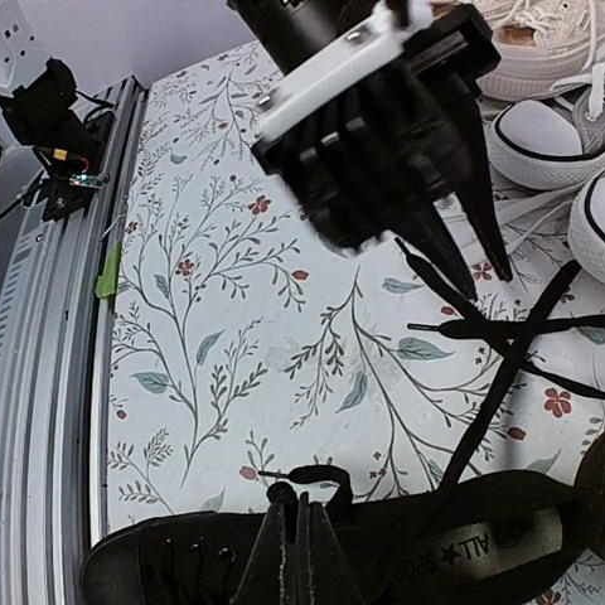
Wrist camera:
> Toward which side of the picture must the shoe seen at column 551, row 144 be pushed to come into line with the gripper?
Left.
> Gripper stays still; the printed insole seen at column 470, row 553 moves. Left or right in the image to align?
Left.
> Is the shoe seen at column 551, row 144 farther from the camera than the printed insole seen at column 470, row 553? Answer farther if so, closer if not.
Farther.
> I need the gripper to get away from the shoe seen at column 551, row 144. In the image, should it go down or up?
Down.
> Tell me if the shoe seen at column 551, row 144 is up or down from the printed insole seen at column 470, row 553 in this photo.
Up.
